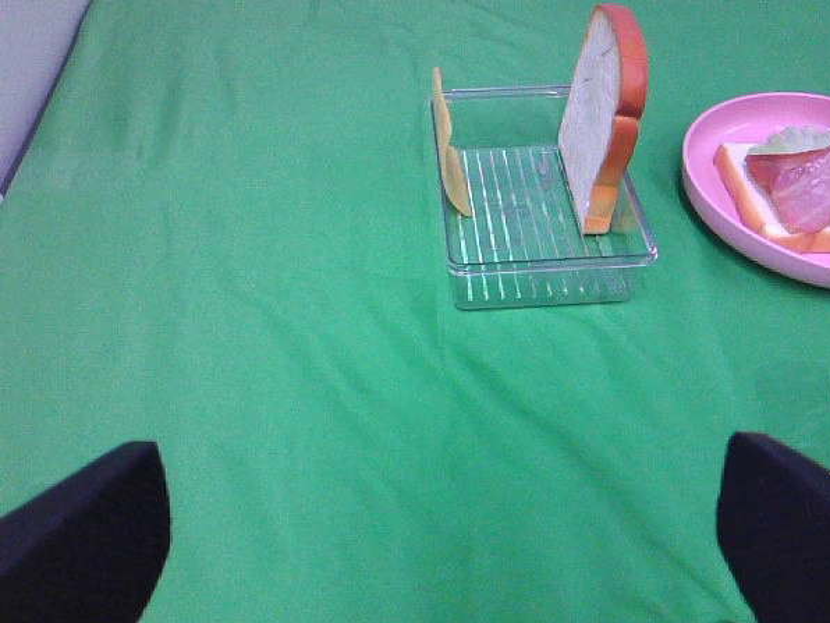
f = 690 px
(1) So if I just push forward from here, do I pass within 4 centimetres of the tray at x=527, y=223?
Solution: No.
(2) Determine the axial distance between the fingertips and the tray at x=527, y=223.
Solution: Approximately 40 centimetres.
